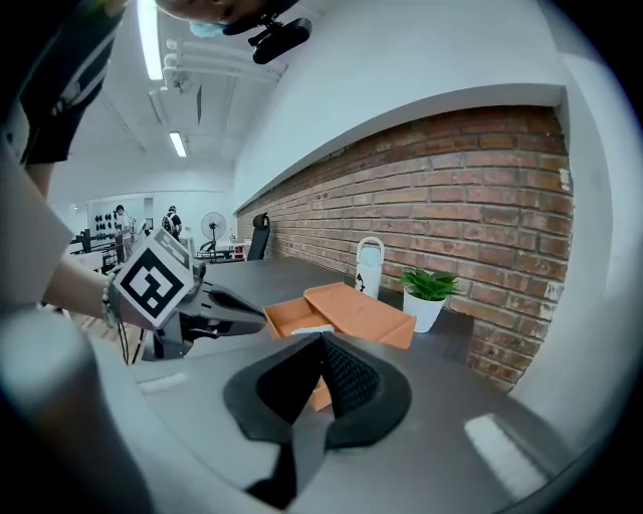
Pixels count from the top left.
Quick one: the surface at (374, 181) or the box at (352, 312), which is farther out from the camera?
surface at (374, 181)
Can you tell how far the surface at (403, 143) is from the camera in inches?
19.3
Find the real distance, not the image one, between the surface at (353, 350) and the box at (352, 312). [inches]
10.1
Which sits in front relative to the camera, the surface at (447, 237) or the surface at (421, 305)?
surface at (421, 305)
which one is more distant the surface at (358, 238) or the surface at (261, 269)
surface at (261, 269)
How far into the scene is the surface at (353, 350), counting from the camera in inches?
3.1
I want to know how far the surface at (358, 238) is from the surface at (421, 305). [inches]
18.8
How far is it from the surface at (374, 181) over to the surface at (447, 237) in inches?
15.5
